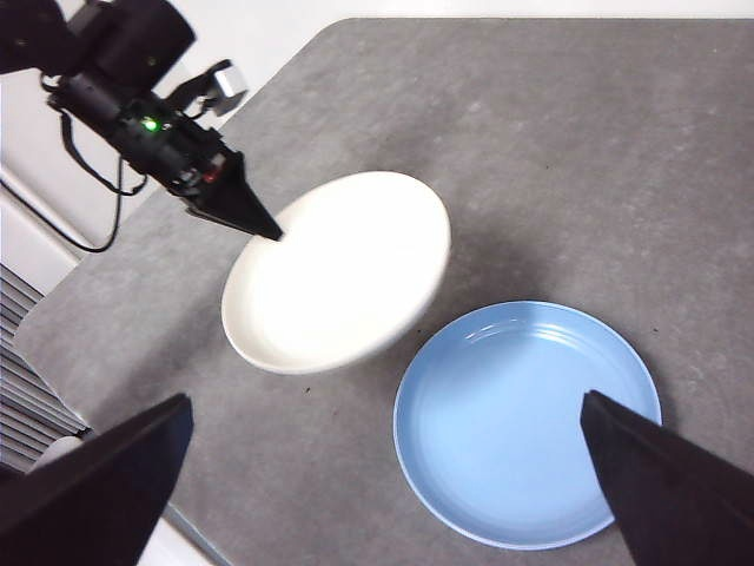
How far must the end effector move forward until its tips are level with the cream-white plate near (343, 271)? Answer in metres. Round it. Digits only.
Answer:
0.31
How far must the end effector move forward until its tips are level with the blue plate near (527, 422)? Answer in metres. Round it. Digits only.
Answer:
0.24
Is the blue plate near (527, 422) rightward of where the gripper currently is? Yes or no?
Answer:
yes
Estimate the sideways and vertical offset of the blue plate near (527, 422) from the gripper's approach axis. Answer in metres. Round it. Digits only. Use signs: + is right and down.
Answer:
(0.11, 0.18)
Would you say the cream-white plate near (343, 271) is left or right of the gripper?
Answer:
left
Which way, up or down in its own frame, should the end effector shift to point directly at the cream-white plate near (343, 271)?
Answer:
down
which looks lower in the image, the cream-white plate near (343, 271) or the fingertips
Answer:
the fingertips
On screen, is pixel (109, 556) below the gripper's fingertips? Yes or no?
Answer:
yes
